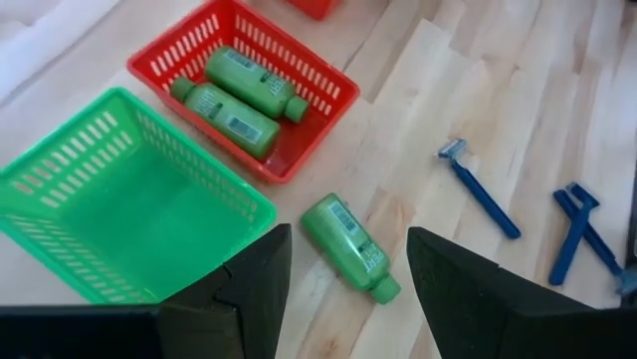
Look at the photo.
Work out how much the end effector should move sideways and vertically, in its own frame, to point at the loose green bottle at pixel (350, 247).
Right by 13 mm, then down by 80 mm.
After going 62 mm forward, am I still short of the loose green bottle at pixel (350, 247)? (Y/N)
Y.
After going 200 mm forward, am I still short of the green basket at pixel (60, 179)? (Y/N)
N.
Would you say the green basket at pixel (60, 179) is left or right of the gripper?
Left.
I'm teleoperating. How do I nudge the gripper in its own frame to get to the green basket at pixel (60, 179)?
Left by 202 mm, then down by 23 mm, then forward by 124 mm.
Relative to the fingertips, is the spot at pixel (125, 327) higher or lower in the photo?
Lower.
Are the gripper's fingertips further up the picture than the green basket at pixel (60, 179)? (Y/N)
N.
